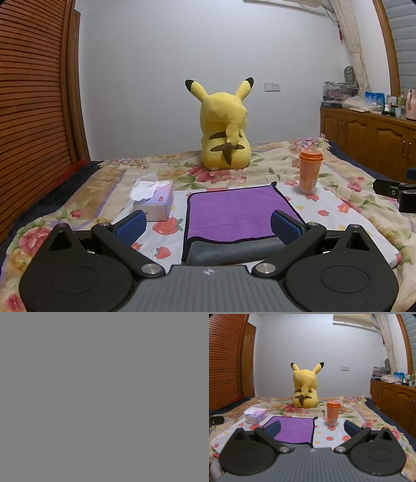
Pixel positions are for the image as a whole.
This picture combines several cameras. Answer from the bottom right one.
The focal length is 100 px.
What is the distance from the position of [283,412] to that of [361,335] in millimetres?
2111

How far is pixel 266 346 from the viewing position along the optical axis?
170.7 cm

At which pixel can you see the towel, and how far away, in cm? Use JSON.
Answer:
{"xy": [294, 429], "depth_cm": 49.4}

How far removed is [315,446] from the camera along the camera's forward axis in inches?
14.54

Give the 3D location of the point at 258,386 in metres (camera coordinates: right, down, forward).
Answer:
(-1.254, -0.291, 1.937)

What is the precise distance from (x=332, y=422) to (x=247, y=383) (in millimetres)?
1939

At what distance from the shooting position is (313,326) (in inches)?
61.83

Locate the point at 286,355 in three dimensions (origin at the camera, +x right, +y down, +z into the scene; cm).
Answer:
(-54.2, -88.0, 174.9)

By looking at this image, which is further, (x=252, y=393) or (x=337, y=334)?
(x=252, y=393)

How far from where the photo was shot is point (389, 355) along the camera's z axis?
1225 mm

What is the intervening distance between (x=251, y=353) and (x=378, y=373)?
270.8 centimetres

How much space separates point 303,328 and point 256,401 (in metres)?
1.668

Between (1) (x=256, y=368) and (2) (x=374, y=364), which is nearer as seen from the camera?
(2) (x=374, y=364)

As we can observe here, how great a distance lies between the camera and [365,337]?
5.016ft

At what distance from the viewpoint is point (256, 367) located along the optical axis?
183.3cm

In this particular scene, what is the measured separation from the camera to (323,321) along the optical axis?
1.526 metres

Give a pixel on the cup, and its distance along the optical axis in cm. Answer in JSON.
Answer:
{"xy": [332, 412], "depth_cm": 51.1}

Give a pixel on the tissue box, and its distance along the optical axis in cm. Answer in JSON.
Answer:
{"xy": [256, 416], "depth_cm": 50.1}

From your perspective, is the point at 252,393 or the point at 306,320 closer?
the point at 306,320

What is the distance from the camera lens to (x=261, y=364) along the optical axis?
180.8 centimetres

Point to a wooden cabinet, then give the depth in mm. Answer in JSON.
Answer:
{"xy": [393, 402], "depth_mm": 1028}
